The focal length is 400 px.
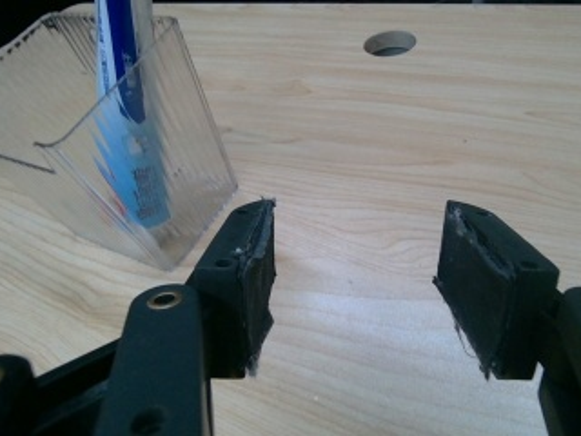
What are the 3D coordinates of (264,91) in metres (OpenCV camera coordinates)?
(-0.023, -0.114, 0.361)

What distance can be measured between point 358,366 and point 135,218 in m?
0.136

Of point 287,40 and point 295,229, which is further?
point 287,40

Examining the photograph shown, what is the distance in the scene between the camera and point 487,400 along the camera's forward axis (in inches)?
6.41

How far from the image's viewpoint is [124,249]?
0.842 ft

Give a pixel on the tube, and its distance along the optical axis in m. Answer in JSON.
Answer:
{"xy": [128, 109], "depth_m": 0.190}

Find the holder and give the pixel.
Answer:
(59, 137)

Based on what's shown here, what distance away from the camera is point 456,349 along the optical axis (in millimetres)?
179

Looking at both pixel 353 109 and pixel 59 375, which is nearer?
pixel 59 375

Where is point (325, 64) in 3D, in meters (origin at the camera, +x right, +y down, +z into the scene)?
(0.034, -0.144, 0.369)

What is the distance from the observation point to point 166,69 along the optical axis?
0.202m

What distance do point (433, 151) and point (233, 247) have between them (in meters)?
0.218

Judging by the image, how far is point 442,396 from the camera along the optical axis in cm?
16.8

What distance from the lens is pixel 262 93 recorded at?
1.176 feet

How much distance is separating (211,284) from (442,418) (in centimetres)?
14.1

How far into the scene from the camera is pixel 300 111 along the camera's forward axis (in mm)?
328

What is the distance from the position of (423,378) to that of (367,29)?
34.4cm

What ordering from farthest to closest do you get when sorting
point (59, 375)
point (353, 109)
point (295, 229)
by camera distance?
point (353, 109) → point (295, 229) → point (59, 375)

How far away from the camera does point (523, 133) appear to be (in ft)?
0.836
